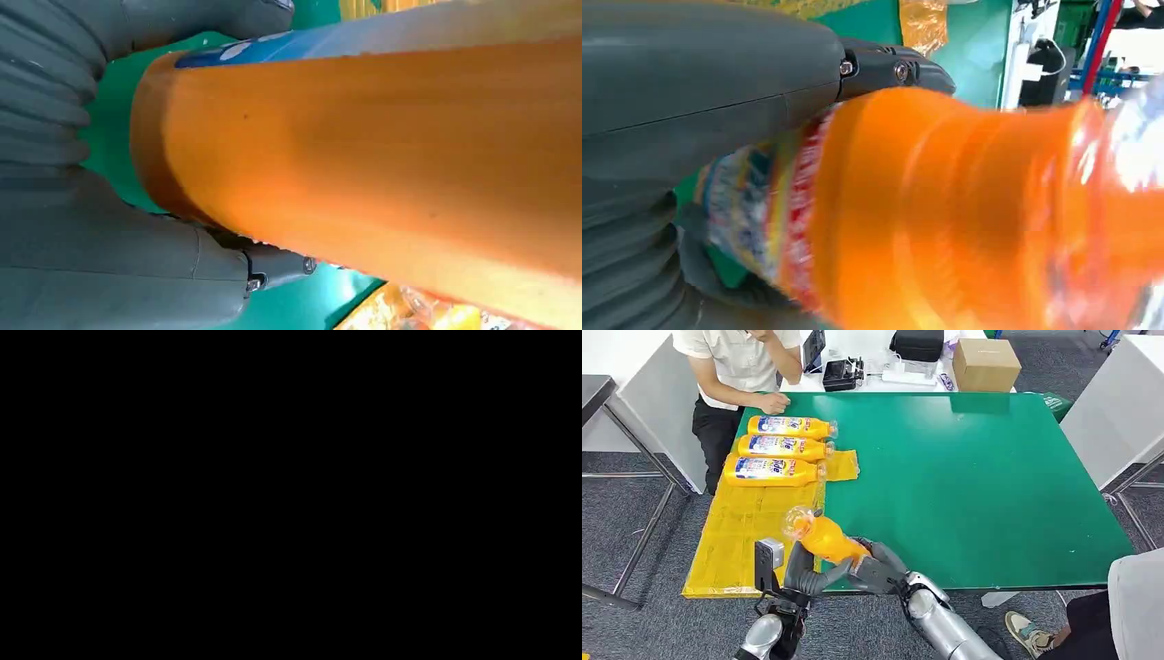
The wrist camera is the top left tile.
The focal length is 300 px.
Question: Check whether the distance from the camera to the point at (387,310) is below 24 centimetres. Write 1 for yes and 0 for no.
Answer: 0

